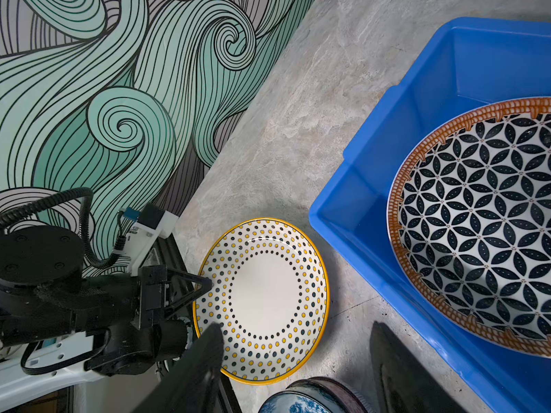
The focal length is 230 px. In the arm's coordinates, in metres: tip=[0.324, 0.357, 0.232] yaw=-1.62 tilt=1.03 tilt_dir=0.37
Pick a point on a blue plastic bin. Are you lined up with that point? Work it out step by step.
Blue plastic bin: at (484, 62)
Spot straight below the gripper: (402, 322)
Gap right in the picture ≈ 0.133 m
Gap up in the picture ≈ 0.224 m
Picture right, in the arm's axes = (cos(yaw), sin(yaw)) = (cos(-1.62), sin(-1.62)) = (-0.049, -0.999)
Picture up, in the arm's axes = (-sin(yaw), cos(yaw)) = (0.999, -0.049)
Move = gap right × picture right + gap up × picture up = 0.133 × (-0.049, -0.999) + 0.224 × (0.999, -0.049) = (0.217, -0.144) m
Goal = tip + move = (0.324, 0.357) + (0.217, -0.144) = (0.541, 0.213) m
Distance to move = √(0.217² + (-0.144)²) = 0.260 m
Lined up (within 0.02 m)? 0.260 ≥ 0.02, so no
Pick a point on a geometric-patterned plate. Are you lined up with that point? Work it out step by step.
Geometric-patterned plate: at (502, 208)
Spot straight below the gripper: (402, 322)
Gap right in the picture ≈ 0.115 m
Gap up in the picture ≈ 0.094 m
Picture right, in the arm's axes = (cos(yaw), sin(yaw)) = (cos(-1.62), sin(-1.62)) = (-0.049, -0.999)
Picture up, in the arm's axes = (-sin(yaw), cos(yaw)) = (0.999, -0.049)
Move = gap right × picture right + gap up × picture up = 0.115 × (-0.049, -0.999) + 0.094 × (0.999, -0.049) = (0.088, -0.119) m
Goal = tip + move = (0.324, 0.357) + (0.088, -0.119) = (0.412, 0.238) m
Distance to move = √(0.088² + (-0.119)²) = 0.148 m
Lined up (within 0.02 m)? 0.148 ≥ 0.02, so no
